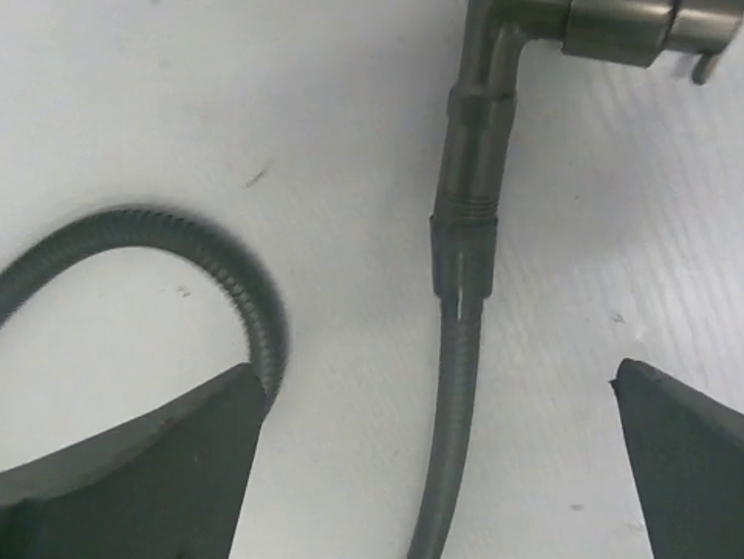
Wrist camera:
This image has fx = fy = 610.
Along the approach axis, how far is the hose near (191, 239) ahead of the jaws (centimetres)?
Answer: 7.4 centimetres
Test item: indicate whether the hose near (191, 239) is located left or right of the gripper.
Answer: left
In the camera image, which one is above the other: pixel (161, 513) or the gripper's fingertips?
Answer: the gripper's fingertips
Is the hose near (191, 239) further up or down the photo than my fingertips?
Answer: up
